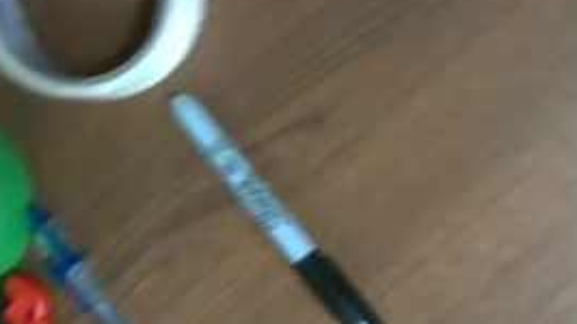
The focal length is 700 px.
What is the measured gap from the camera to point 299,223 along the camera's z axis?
0.309 metres

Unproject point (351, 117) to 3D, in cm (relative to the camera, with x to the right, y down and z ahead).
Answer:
(2.8, -1.9, 30.2)

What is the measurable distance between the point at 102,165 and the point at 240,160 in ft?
0.216

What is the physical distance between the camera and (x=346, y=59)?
0.301 metres

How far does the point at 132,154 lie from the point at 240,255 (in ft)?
0.214

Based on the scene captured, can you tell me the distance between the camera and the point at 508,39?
0.940 feet

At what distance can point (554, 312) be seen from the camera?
28.7 centimetres

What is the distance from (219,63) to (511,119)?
12.7 centimetres

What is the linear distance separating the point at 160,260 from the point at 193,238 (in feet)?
0.060

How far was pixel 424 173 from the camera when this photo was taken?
296 mm

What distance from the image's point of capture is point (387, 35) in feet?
0.975

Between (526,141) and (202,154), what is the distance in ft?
0.459

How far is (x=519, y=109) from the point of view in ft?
0.941

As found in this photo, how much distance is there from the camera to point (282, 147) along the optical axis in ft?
1.013

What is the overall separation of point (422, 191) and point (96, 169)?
0.145m

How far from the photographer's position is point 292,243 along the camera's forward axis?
29.9 cm

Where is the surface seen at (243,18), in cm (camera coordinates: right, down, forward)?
(-1.7, -6.1, 31.0)

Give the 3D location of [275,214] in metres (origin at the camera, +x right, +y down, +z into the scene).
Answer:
(-0.004, 0.023, 0.301)
